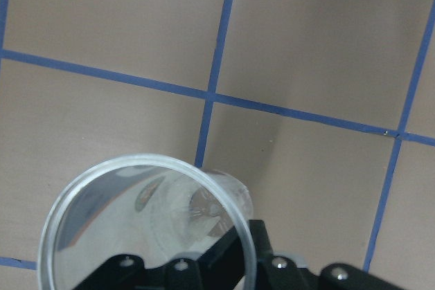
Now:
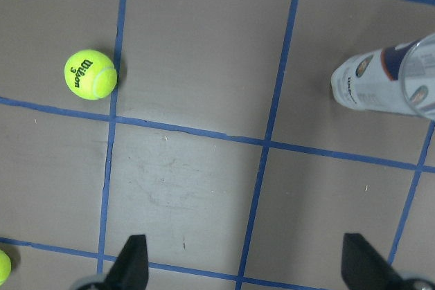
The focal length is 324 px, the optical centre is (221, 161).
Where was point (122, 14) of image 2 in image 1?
out of view
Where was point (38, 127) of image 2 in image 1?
out of view
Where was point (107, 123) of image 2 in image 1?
out of view
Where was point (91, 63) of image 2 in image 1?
out of view
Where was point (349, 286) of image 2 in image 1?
on the gripper
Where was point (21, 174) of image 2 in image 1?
out of view
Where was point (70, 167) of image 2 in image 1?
out of view
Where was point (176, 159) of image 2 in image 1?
out of view
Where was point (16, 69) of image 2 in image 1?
out of view
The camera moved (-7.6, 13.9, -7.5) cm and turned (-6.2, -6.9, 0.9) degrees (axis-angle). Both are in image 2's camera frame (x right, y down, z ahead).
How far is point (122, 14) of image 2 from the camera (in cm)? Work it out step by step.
Match in image 1: out of view, so can't triangulate
Depth ≈ 46.1 cm
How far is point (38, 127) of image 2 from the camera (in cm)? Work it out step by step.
Match in image 1: out of view, so can't triangulate
Depth ≈ 50.2 cm
